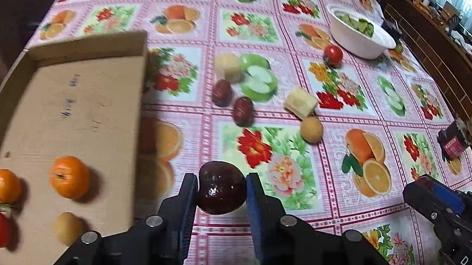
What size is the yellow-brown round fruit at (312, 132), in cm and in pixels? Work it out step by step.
Actual size ≈ 2.9 cm
Edge pixels: (312, 115), (312, 144)
Apparent size = 144 - 115 = 29 px
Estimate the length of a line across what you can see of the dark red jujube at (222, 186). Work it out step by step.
Actual size ≈ 3.0 cm
Edge pixels: (220, 214), (224, 161)
Apparent size = √((224 - 220)² + (214 - 161)²) = 53 px
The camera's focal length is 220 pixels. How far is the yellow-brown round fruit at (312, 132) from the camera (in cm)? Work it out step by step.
Distance from the camera = focal length × actual size / apparent size = 220 × 2.9 / 29 = 22.0 cm
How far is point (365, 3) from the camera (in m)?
0.46
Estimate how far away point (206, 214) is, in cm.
16.9
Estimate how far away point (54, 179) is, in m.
0.13
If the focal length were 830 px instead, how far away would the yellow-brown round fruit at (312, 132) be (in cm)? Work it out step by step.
Distance from the camera = focal length × actual size / apparent size = 830 × 2.9 / 29 = 83.0 cm
